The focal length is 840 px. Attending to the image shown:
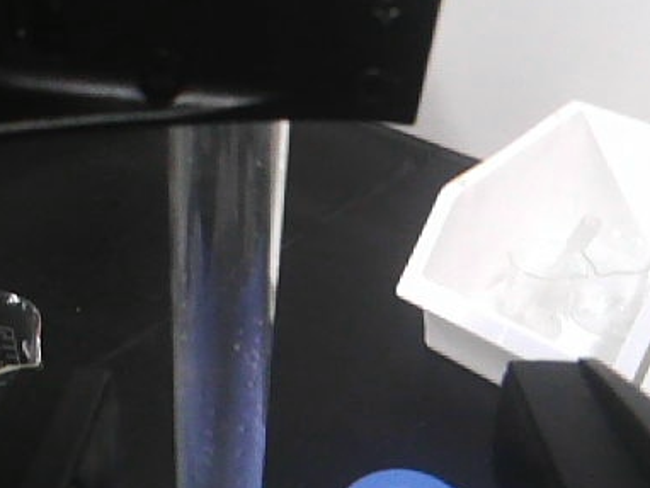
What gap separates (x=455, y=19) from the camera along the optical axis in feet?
2.529

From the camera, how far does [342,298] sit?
2.214ft

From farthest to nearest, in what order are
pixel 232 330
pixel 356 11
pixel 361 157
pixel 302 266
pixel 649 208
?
pixel 361 157 → pixel 302 266 → pixel 649 208 → pixel 232 330 → pixel 356 11

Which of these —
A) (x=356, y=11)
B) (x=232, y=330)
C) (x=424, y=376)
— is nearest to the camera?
(x=356, y=11)

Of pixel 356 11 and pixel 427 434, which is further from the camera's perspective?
pixel 427 434

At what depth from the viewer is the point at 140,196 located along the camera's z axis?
2.633 ft

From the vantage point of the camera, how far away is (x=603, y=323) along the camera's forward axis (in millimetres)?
607

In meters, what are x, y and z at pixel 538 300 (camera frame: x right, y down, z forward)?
(0.158, 0.041, 0.628)

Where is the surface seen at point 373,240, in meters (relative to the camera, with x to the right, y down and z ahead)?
(0.044, -0.003, 0.749)

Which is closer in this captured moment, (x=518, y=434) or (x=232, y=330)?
(x=518, y=434)

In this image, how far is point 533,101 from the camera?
2.460 feet

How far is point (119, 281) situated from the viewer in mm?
684

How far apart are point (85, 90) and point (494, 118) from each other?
729 mm

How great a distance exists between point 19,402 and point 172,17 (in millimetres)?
51

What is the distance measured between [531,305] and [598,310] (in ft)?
0.160

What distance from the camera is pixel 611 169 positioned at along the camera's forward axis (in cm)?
65.9

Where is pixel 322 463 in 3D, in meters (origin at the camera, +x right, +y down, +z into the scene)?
(-0.001, 0.136, 0.532)

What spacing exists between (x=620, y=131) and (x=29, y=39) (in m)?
0.668

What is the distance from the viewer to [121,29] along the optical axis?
83 millimetres

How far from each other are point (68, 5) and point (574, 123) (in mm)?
647

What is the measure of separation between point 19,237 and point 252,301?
64.6cm

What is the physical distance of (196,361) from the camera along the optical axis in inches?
5.90

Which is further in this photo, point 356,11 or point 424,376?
point 424,376
